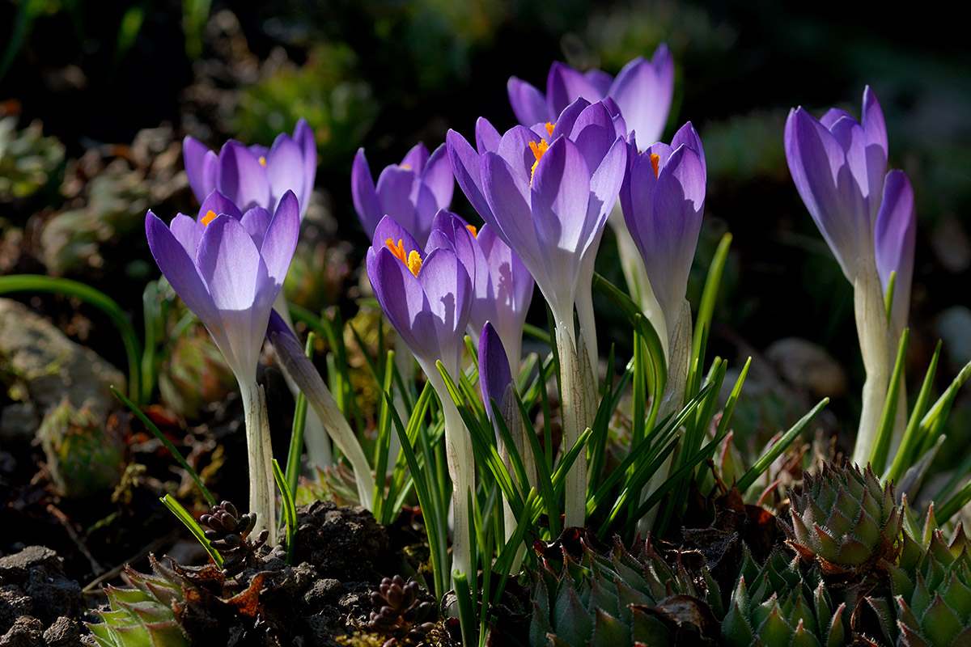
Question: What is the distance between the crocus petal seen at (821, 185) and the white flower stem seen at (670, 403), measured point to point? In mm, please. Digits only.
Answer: 58

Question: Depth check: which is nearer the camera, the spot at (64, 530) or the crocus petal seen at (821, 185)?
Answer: crocus petal seen at (821, 185)

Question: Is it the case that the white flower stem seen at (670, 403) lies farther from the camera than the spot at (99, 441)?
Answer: no

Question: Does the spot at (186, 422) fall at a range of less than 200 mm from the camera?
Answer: no

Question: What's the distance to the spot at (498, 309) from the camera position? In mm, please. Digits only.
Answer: 245

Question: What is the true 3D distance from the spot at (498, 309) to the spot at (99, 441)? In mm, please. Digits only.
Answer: 139

